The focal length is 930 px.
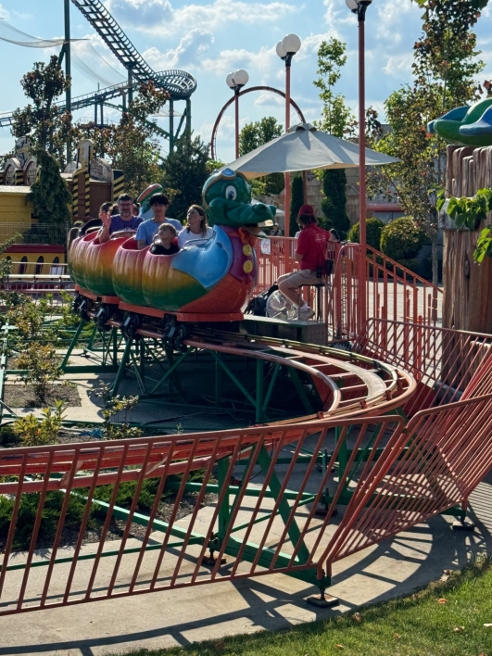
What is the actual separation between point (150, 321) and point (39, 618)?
755 cm

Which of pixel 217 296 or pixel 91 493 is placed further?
pixel 217 296

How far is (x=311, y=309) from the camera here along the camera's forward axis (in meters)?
11.9

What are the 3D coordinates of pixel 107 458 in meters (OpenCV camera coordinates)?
(-0.71, 0.66, 4.71)

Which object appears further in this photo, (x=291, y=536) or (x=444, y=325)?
(x=444, y=325)

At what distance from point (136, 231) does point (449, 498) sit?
7868 mm

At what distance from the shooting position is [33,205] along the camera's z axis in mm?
33166

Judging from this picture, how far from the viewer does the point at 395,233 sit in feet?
103

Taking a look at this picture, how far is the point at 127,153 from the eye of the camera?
41.9 metres

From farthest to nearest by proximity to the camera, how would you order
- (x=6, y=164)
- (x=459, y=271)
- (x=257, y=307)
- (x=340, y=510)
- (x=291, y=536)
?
(x=6, y=164), (x=257, y=307), (x=459, y=271), (x=340, y=510), (x=291, y=536)

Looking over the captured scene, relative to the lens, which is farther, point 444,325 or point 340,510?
point 444,325

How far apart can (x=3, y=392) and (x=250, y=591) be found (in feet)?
23.2

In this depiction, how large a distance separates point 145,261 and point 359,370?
404 centimetres

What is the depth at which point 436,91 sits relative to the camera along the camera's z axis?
22.7 meters

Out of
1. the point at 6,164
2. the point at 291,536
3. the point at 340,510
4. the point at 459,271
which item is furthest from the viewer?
the point at 6,164

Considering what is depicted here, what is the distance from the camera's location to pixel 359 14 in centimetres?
1127

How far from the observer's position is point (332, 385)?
7685 millimetres

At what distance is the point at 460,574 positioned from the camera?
5831 millimetres

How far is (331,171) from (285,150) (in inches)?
1026

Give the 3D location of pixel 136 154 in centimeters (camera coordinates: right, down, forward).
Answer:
(-500, -795, 4234)

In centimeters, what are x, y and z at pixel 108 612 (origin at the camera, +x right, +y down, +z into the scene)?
(-78, 162, 527)

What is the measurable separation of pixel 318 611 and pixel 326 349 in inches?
184

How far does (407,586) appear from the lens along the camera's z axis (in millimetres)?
5701
